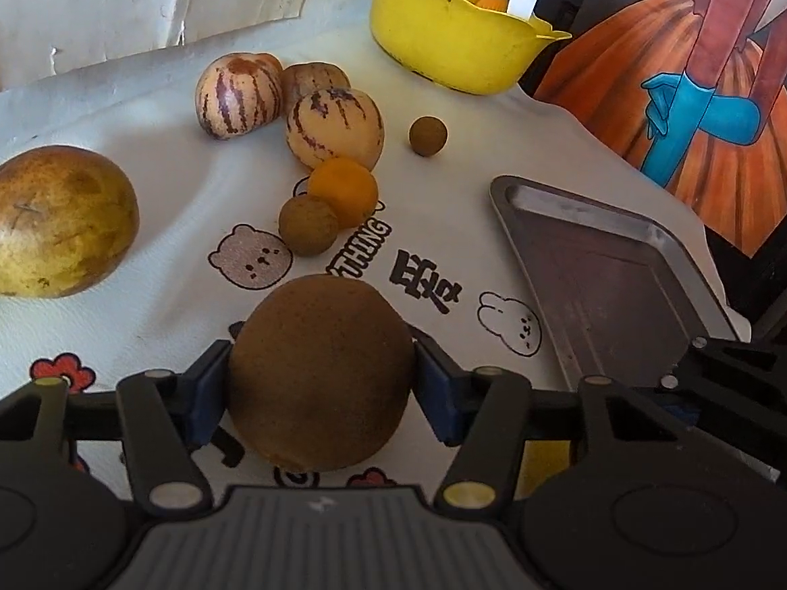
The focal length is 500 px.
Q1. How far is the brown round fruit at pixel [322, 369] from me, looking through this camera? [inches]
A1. 4.7

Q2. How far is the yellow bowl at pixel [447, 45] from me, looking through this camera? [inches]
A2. 16.3

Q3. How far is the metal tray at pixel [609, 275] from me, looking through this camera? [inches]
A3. 11.9

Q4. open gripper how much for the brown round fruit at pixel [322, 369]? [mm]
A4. 49

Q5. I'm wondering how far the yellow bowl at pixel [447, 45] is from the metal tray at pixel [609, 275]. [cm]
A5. 23.9

